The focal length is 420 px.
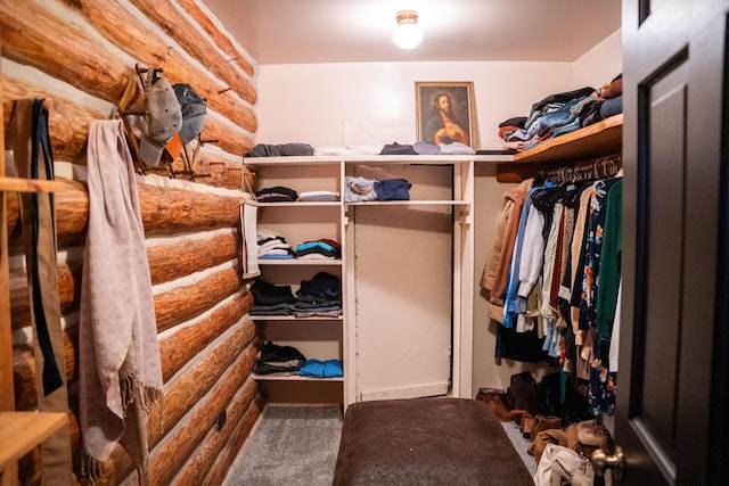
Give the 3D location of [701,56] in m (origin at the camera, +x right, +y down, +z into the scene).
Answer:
(0.51, -0.29, 0.65)

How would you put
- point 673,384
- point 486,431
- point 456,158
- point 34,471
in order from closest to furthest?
point 673,384 → point 34,471 → point 486,431 → point 456,158

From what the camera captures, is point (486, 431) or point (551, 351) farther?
point (551, 351)

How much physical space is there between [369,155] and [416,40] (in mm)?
780

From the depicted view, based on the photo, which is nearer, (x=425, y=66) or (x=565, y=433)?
(x=565, y=433)

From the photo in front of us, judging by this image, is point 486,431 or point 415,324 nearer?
point 486,431

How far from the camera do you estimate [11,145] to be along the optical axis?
1059 millimetres

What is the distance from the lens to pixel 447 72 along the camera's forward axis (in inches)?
128

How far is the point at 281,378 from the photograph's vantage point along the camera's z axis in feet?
9.75

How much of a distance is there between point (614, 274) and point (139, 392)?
6.19 ft

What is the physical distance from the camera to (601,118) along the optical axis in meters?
1.99

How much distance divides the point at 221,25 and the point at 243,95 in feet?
1.55

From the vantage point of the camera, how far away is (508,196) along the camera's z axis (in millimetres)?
3057

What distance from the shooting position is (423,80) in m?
3.24

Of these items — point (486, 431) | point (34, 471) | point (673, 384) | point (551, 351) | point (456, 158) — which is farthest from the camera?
point (456, 158)

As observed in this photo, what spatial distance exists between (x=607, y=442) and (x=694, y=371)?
1894 mm

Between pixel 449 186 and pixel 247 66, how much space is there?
171 cm

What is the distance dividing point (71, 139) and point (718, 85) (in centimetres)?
152

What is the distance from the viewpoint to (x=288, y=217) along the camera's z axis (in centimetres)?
325

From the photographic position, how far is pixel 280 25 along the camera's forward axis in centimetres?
257

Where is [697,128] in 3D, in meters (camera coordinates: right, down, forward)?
(0.52, -0.18, 0.67)

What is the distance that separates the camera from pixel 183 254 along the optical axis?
6.41 feet

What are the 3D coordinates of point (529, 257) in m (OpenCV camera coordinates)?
(1.03, 0.09, 2.64)
